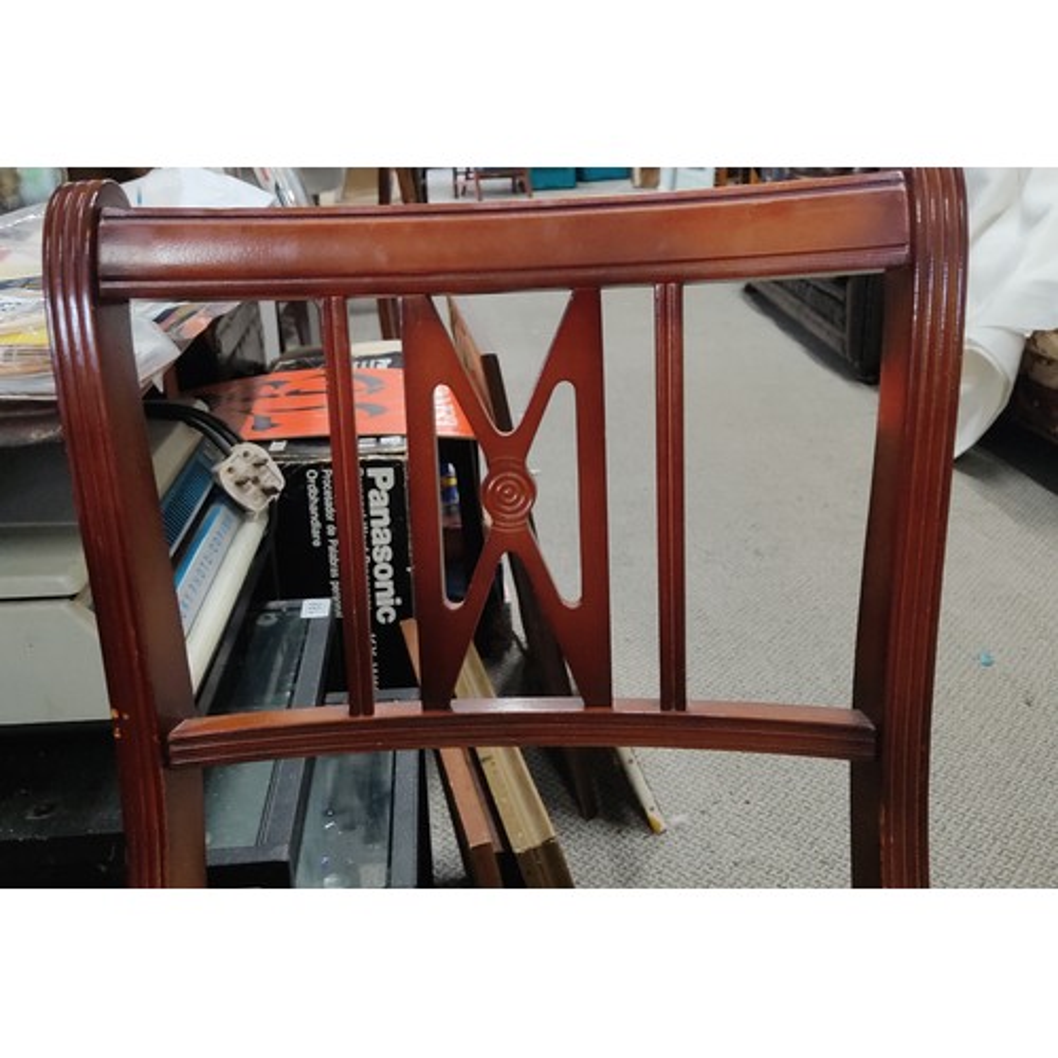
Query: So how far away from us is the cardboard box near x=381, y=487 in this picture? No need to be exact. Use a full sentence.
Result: The cardboard box near x=381, y=487 is at a depth of 5 ft.
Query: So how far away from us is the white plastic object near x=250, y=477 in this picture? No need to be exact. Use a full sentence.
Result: The white plastic object near x=250, y=477 is at a depth of 4 ft.
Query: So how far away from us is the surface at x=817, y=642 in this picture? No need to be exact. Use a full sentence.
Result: The surface at x=817, y=642 is at a depth of 6 ft.
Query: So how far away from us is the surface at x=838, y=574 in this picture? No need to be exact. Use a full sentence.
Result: The surface at x=838, y=574 is at a depth of 7 ft.
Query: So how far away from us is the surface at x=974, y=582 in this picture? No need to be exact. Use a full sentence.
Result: The surface at x=974, y=582 is at a depth of 6 ft.
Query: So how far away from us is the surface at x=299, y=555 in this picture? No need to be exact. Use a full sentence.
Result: The surface at x=299, y=555 is at a depth of 5 ft.
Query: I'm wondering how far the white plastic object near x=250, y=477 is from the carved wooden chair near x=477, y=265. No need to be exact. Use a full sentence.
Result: The carved wooden chair near x=477, y=265 and the white plastic object near x=250, y=477 sit about 2 ft from each other.
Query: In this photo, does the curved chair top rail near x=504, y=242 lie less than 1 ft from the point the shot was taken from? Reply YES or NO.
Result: NO
